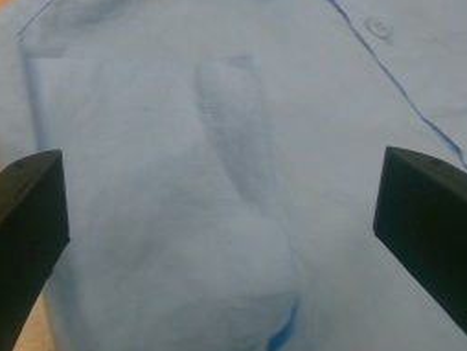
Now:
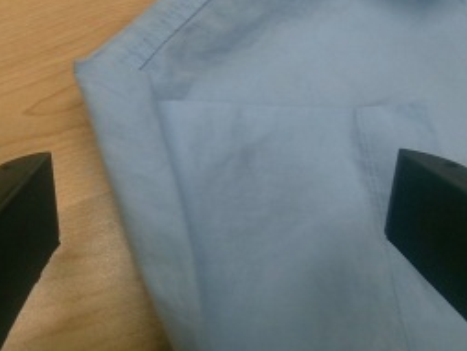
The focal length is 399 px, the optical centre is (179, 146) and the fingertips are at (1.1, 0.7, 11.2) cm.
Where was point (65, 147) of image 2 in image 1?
out of view
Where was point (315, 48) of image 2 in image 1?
[172, 18]
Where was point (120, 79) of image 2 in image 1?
out of view
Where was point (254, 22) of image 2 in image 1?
out of view
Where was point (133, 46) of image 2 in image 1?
[13, 17]
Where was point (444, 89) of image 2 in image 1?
[277, 48]
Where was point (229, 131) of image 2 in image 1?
[89, 81]
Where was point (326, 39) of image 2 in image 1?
[182, 11]
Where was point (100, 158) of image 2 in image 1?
out of view
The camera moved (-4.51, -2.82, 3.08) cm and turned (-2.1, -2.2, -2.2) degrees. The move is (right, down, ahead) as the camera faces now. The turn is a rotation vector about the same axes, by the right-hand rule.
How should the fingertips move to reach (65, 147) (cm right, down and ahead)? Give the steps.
In image 1: out of view, so can't triangulate
Estimated depth ≈ 12.7 cm
Right of the camera = (x - centre x) · depth / focal length = (65 - 179) · 12.7 / 399 = -3.6 cm
Down from the camera = (y - centre y) · depth / focal length = (147 - 146) · 12.7 / 399 = 0.0 cm
Offset = (right, down, depth) - fingertips = (-3.6, 0.0, 12.7) - (1.1, 0.7, 11.2) = (-4.7, -0.7, 1.5) cm
Is that point where the fingertips would close? no
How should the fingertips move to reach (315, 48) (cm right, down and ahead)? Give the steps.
In image 1: (172, 18)
Lens distortion: small
With the camera's turn undone = (172, 18) rotated by (2.1, 2.2, 2.2) degrees = (193, 2)
Disparity in x = 193 - 315 = -122 px
Pixels from centre = 193 - 179 = 14 px
Depth = (focal length · move right - pixels from centre · move ahead) / disparity = (399 · (-4.51) - 14 · 3.08) / (-122) = (-1799.49 - 43.12) / (-122) = -1842.61 / (-122) = 15.1 cm
Right of the camera = (x - centre x) · depth / focal length = (315 - 179) · 15.1 / 399 = 5.1 cm
Down from the camera = (y - centre y) · depth / focal length = (48 - 146) · 15.1 / 399 = -3.7 cm
Offset = (right, down, depth) - fingertips = (5.1, -3.7, 15.1) - (1.1, 0.7, 11.2) = (4.0, -4.4, 3.9) cm
Is that point where the fingertips would close? no
